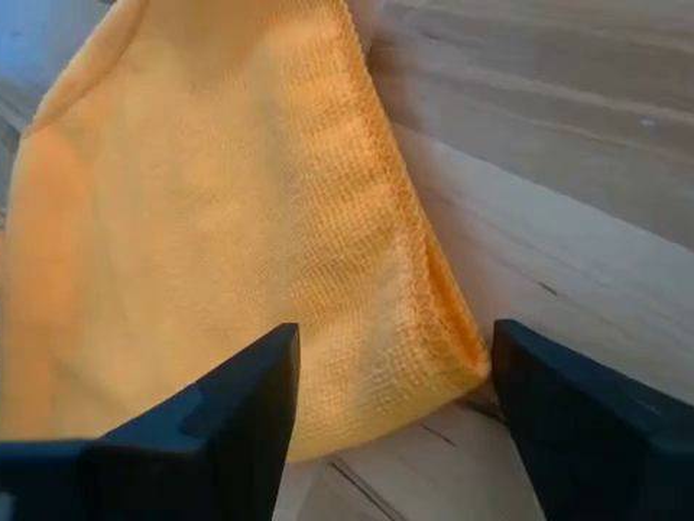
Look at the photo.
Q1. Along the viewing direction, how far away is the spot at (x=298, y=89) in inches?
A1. Approximately 5.1 inches

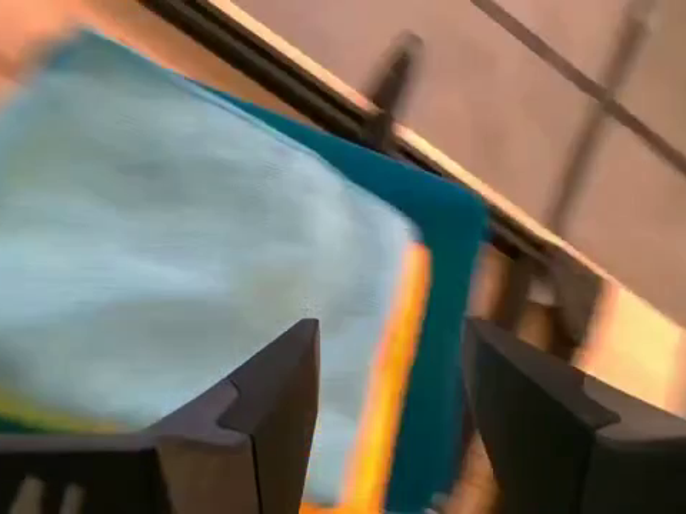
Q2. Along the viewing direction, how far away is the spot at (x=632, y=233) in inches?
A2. Approximately 60.4 inches

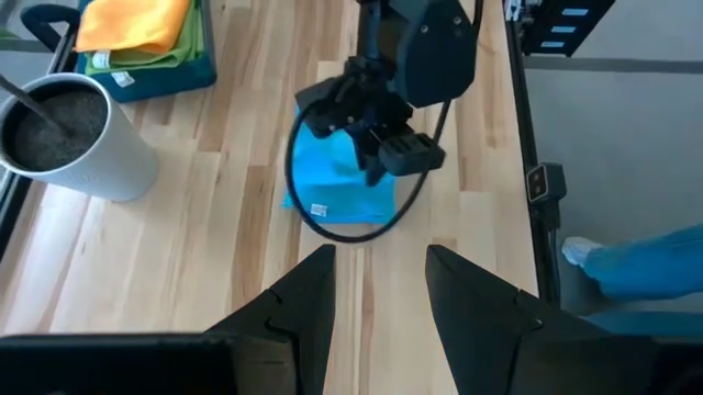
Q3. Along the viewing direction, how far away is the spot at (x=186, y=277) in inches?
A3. Approximately 18.6 inches

